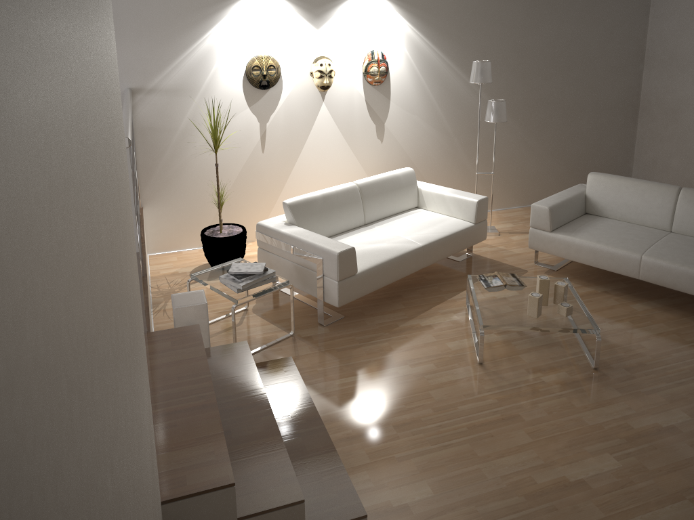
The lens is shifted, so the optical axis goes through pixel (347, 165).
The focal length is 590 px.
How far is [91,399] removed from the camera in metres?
0.40

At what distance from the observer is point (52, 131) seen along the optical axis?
33 cm

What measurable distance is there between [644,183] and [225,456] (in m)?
3.99

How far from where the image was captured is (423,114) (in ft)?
19.5

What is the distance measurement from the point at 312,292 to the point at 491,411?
1.43 m

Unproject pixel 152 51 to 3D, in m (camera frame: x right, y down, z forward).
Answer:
(-1.63, -0.95, 4.96)

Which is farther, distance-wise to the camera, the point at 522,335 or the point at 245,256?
the point at 245,256

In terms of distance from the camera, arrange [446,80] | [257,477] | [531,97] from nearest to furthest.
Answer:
1. [257,477]
2. [446,80]
3. [531,97]

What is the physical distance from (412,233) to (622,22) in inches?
148

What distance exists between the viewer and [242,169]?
5444 millimetres

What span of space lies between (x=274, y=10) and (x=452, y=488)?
397 centimetres

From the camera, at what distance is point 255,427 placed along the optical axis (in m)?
2.60

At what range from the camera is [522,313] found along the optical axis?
3.70 meters

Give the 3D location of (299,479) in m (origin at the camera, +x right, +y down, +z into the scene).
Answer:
(-0.20, 1.33, 2.51)

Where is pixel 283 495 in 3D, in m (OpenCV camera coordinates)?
(-0.24, 1.24, 2.22)

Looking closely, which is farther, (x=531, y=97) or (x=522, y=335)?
(x=531, y=97)

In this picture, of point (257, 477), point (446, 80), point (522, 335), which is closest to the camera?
point (257, 477)

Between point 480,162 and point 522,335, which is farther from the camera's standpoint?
point 480,162

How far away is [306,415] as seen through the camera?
291 cm

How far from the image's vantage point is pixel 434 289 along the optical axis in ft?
15.1

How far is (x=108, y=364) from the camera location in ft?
1.80

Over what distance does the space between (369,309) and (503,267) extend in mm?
1358

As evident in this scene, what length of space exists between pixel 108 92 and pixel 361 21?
4.69 metres
